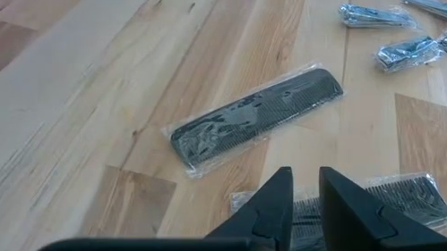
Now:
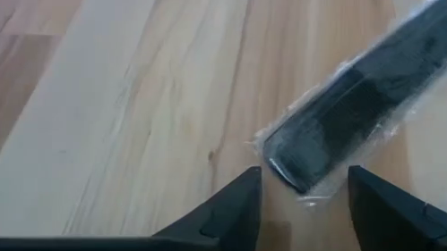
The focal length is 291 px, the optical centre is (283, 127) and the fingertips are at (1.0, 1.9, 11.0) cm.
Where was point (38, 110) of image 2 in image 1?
[9, 78]
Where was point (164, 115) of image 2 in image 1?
[108, 101]
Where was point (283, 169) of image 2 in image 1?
[181, 150]
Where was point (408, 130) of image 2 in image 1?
[271, 142]
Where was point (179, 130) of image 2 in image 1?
[117, 113]
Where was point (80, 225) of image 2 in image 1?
[23, 157]
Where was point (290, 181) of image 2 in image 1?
[184, 159]
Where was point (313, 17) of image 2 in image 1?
[233, 60]
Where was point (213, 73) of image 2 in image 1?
[153, 81]
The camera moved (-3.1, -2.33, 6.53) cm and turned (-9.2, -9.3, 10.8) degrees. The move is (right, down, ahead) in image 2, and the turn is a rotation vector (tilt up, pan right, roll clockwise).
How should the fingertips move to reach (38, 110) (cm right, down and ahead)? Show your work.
Same point in image 1: (9, 78)
Lens distortion: small
With the camera's turn undone = (9, 78) rotated by (9.2, 9.3, -10.8) degrees = (74, 82)
Parallax in x = 74 - 38 = 36 px
Pixels from centre = 74 - 283 = -209 px
Depth = (focal length × move right - pixels from centre × move ahead) / parallax = (291 × (-3.1) - (-209) × 6.53) / 36 = (-902.1 - (-1364.77)) / 36 = 462.67 / 36 = 12.9 cm
Right of the camera = (x - centre x) × depth / focal length = (38 - 283) × 12.9 / 291 = -10.9 cm
Down from the camera = (y - centre y) × depth / focal length = (110 - 127) × 12.9 / 291 = -0.8 cm
From the fingertips = (right, down, depth) - fingertips = (-10.9, -0.8, 12.9) - (1.0, 1.9, 11.0) = (-11.9, -2.7, 1.9) cm
Is that point where the fingertips would close? no
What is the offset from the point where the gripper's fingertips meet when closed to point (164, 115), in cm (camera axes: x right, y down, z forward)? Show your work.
Same point in image 1: (108, 101)
Lens distortion: small
With the camera's turn undone = (108, 101) rotated by (9.2, 9.3, -10.8) degrees = (159, 84)
Parallax in y = 84 - 115 = -31 px
Pixels from centre = 84 - 127 = -43 px
Depth = (focal length × move down - pixels from centre × move ahead) / parallax = (291 × (-2.33) - (-43) × 6.53) / (-31) = (-678.03 - (-280.79)) / (-31) = -397.24 / (-31) = 12.8 cm
Right of the camera = (x - centre x) × depth / focal length = (164 - 283) × 12.8 / 291 = -5.2 cm
Down from the camera = (y - centre y) × depth / focal length = (115 - 127) × 12.8 / 291 = -0.5 cm
From the fingertips = (right, down, depth) - fingertips = (-5.2, -0.5, 12.8) - (1.0, 1.9, 11.0) = (-6.2, -2.4, 1.8) cm
Is that point where the fingertips would close? no
